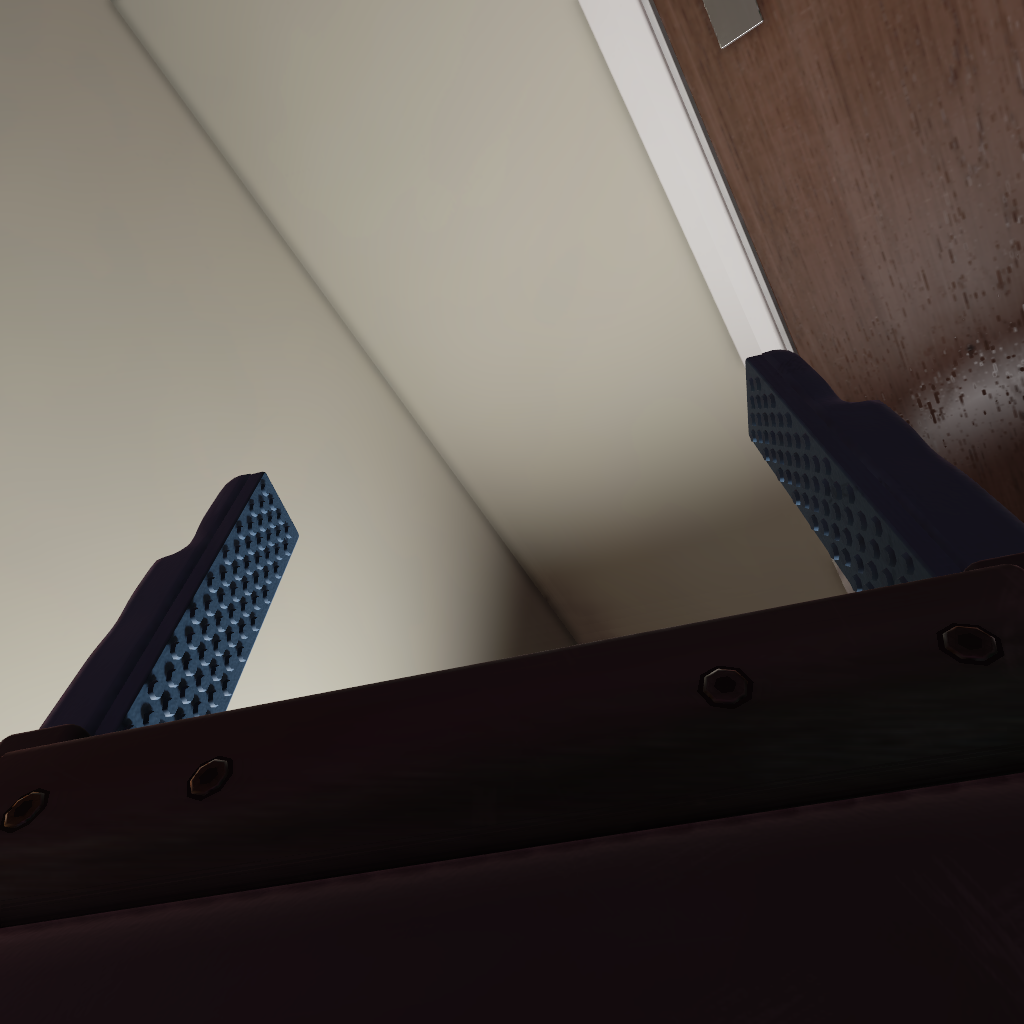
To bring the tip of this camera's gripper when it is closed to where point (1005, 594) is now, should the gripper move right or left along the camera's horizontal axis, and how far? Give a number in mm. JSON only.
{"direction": "right", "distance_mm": 46}

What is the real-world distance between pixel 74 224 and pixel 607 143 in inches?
24.83

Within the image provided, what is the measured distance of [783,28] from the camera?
60.8 centimetres

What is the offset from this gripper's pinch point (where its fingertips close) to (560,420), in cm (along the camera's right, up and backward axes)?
(7.7, 12.8, -85.6)

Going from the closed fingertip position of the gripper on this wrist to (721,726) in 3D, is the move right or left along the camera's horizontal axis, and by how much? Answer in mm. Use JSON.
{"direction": "right", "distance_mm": 19}

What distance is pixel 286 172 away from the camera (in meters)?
0.92

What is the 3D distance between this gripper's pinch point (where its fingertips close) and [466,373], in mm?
897

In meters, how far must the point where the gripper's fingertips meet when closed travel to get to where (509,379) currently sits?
0.86

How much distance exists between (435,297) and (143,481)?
46.5 centimetres

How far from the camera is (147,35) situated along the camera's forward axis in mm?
869

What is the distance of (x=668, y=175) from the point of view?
0.71 meters

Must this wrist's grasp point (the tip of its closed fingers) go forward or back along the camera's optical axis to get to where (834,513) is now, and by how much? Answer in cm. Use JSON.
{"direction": "back", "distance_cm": 4.7}

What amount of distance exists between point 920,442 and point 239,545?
4.95 inches

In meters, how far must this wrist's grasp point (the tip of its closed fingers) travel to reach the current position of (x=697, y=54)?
0.69

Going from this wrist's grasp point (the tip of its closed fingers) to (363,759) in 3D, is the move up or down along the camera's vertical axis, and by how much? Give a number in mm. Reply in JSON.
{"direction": "down", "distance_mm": 37}

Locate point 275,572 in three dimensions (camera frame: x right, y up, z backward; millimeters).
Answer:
(-53, -14, -147)

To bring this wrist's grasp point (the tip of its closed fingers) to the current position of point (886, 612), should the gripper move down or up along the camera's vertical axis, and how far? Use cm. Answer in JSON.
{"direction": "down", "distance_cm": 2.3}

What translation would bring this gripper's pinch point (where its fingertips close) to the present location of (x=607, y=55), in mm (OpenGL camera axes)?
(99, 452, -512)

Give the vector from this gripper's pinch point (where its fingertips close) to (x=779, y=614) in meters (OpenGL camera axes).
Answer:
(0.028, -0.024, 0.089)

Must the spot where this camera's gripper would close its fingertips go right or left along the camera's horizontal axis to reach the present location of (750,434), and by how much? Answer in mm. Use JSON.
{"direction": "right", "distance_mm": 55}
